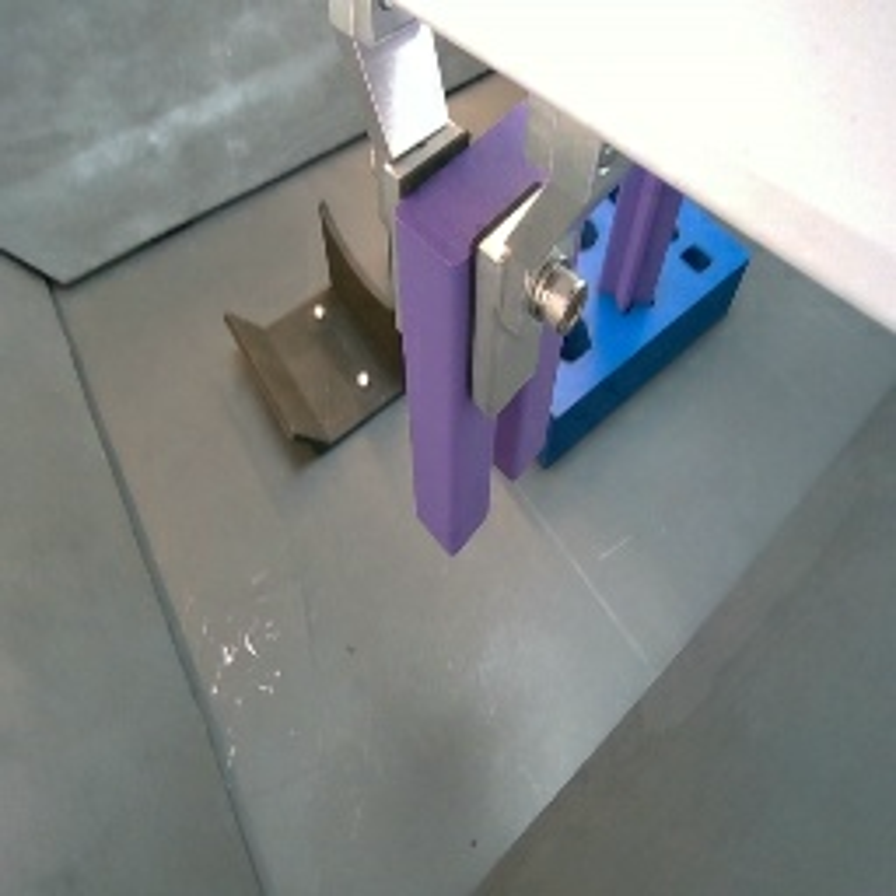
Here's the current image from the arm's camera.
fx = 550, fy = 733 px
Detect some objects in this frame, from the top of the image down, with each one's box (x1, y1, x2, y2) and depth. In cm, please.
blue block with holes: [539, 200, 749, 466]; 47.0 cm
black curved bracket: [224, 203, 406, 448]; 47.1 cm

